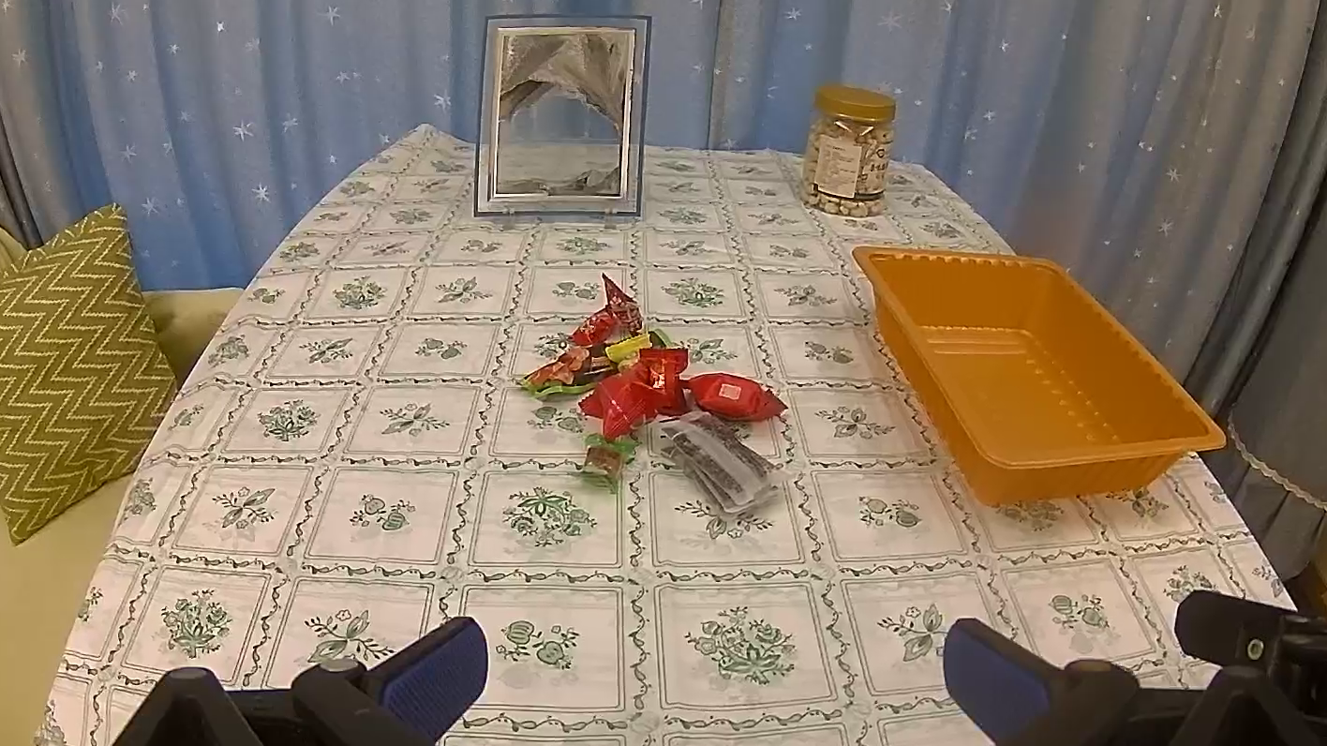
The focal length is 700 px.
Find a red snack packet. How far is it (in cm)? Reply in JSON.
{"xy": [732, 396], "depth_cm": 44.5}
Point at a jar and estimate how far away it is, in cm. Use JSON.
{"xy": [852, 134], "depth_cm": 70.9}
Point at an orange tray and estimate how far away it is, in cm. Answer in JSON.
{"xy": [1044, 400], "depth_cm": 52.5}
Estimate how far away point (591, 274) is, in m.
0.601
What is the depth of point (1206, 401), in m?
1.286
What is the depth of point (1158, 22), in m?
0.835
